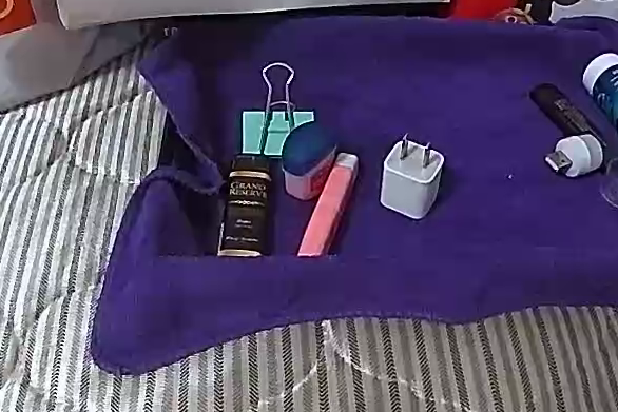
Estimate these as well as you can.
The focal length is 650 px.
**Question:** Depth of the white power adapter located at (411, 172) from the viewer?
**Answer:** around 32.2 cm

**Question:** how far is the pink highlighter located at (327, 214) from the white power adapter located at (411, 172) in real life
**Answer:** around 4.9 cm

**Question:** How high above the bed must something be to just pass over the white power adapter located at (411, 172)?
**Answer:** around 3.7 cm

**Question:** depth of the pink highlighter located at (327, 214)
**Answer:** around 32.4 cm

